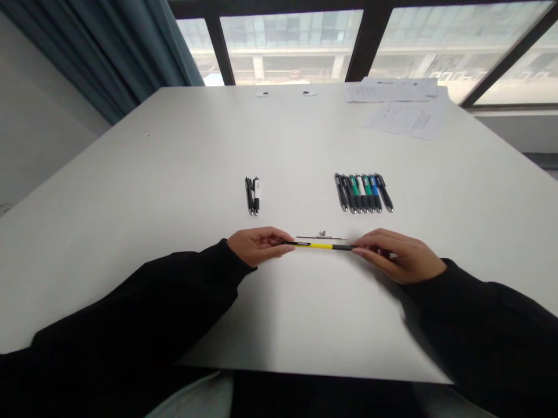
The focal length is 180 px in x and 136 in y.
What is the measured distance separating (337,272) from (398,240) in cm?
11.7

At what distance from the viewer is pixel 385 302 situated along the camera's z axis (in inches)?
10.60

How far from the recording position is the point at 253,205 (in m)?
0.38

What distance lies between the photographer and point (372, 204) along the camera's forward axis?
37.9 cm

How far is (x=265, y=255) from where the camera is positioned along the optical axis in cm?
26.7

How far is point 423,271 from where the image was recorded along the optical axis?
9.06 inches

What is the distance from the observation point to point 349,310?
0.874ft

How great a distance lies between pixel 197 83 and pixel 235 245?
129.0cm

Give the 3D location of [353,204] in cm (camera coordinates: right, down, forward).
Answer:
(15.4, -1.3, 37.9)

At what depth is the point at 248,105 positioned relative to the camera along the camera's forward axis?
709mm

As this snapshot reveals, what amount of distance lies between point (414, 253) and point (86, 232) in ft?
1.78

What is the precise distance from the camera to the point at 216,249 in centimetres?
28.1

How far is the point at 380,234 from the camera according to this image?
26.4cm

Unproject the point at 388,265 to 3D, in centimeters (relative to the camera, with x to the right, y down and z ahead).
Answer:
(15.0, 10.2, 25.2)

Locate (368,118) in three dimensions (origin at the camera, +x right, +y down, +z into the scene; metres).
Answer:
(0.306, -0.415, 0.624)
